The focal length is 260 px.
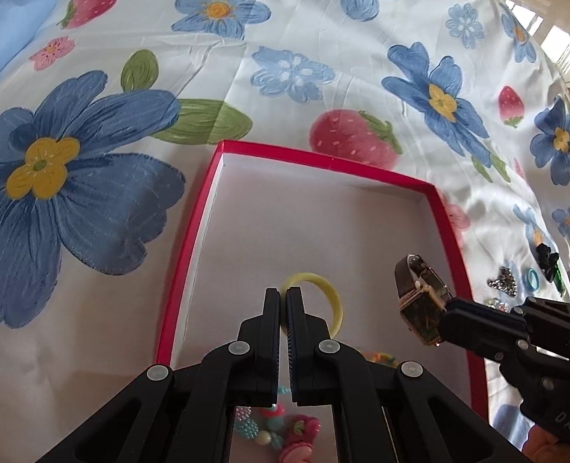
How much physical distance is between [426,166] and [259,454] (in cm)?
33.4

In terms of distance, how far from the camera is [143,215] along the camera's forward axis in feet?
0.565

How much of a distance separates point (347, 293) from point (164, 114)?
232 mm

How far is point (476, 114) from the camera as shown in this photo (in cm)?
43.4

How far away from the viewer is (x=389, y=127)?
0.306 metres

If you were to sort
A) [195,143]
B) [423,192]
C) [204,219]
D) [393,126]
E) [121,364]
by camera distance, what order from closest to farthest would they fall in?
[121,364] < [204,219] < [195,143] < [423,192] < [393,126]

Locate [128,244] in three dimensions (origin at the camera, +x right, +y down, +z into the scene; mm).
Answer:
(-107, 9, 158)

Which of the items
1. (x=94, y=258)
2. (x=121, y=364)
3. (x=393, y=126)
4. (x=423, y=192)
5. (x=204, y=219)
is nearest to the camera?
(x=121, y=364)

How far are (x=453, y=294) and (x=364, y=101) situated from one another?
0.886 ft

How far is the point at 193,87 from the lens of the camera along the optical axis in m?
0.253

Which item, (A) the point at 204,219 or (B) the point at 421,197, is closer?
(A) the point at 204,219

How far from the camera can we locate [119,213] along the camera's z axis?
0.540 ft

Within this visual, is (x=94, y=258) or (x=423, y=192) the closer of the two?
(x=94, y=258)

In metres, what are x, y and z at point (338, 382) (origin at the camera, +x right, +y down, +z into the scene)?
(0.016, 0.044, 0.067)

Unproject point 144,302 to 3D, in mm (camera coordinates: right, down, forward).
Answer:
(-88, 45, 145)

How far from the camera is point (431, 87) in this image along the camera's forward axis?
0.400m

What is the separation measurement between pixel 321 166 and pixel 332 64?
0.743ft

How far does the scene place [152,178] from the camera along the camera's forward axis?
0.188 m

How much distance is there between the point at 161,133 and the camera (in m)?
0.211

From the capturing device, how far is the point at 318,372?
0.241ft

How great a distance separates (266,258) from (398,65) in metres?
0.440

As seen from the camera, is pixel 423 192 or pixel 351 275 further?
pixel 423 192

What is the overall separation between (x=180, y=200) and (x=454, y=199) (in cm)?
30.2
